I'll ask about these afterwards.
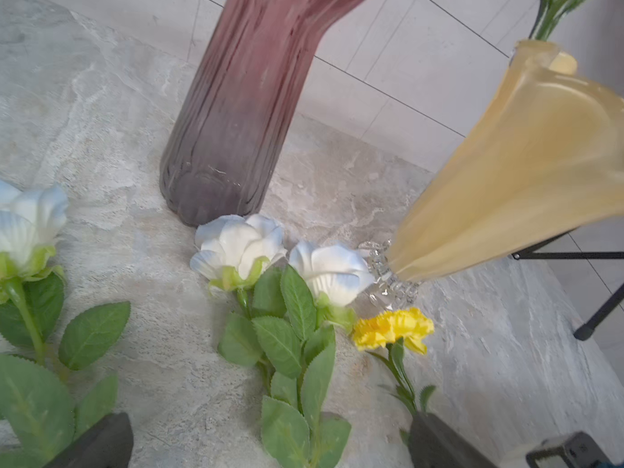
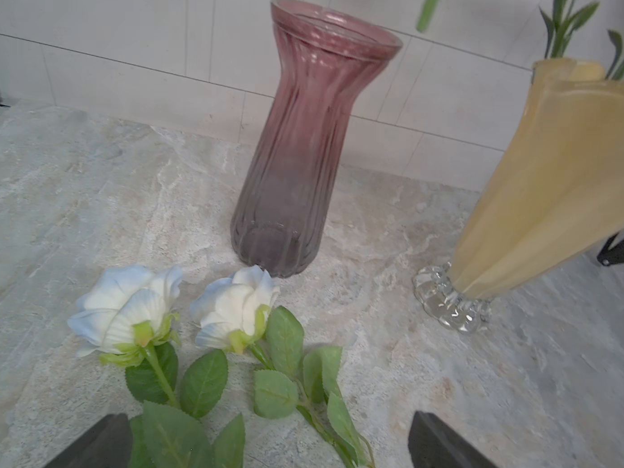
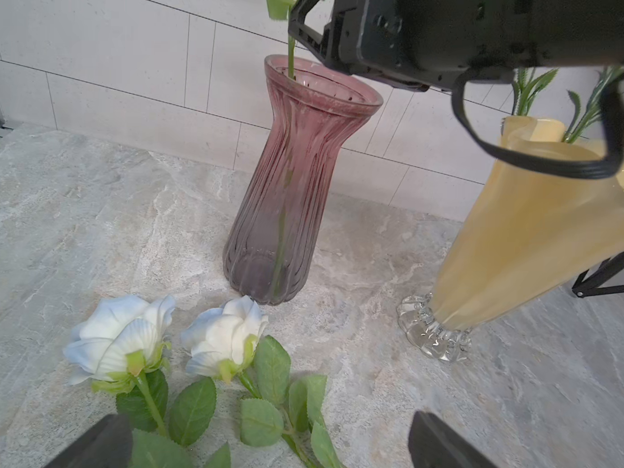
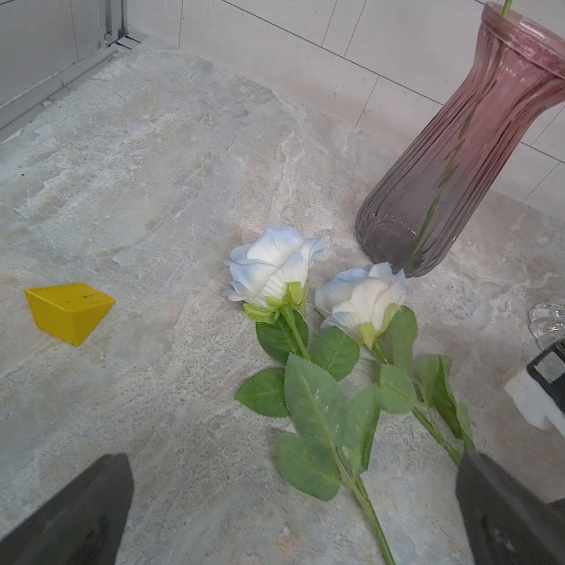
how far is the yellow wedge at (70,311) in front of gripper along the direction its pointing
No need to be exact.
11cm
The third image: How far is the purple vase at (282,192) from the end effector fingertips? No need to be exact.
21cm
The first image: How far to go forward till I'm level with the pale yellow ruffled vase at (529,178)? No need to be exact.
14cm
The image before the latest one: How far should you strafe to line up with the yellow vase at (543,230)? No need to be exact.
21cm to the right
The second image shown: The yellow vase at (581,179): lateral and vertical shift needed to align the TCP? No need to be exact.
22cm to the right, then 3cm up
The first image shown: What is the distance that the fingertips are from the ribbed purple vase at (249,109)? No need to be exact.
18cm
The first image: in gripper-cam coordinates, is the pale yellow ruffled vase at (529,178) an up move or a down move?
up
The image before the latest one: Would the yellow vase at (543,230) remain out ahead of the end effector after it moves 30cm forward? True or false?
false
